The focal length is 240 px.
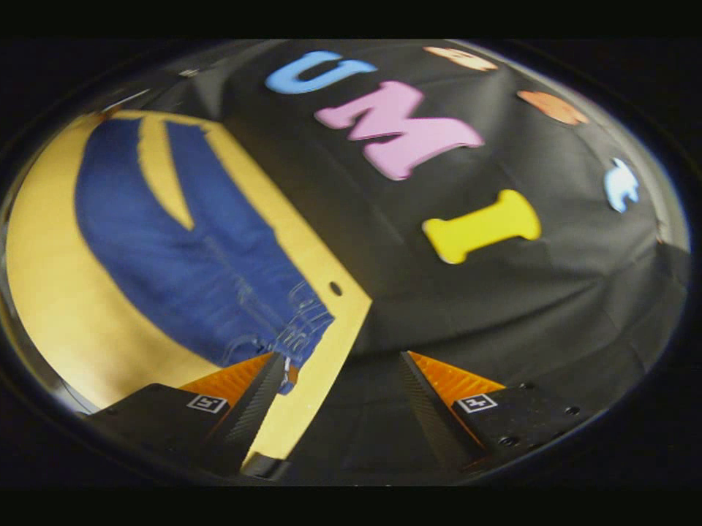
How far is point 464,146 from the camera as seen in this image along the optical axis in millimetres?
469

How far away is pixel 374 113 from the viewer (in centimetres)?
50.8

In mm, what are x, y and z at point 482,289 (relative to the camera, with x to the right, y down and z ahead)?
(386, 86, 605)

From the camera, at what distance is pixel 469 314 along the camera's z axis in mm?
650

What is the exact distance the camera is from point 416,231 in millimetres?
615

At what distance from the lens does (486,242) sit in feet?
1.82

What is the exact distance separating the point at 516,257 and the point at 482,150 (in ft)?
1.11

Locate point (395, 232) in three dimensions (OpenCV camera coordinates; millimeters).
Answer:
(124, -96, 641)

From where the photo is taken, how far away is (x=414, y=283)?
68.1 centimetres

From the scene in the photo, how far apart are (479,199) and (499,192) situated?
0.204 feet

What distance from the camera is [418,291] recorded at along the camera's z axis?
688 mm

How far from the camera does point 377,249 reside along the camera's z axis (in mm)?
682

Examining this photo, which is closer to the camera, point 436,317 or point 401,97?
point 401,97

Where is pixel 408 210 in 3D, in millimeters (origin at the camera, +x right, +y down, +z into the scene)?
(154, -161, 598)

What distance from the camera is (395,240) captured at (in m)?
0.65

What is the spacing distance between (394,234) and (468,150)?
33.9 centimetres

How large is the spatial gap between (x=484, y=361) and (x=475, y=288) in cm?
34.3

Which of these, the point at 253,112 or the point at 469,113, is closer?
the point at 469,113

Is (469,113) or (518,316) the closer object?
(469,113)

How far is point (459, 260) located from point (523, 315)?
12.46 inches

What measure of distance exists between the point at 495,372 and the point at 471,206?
67.6 centimetres
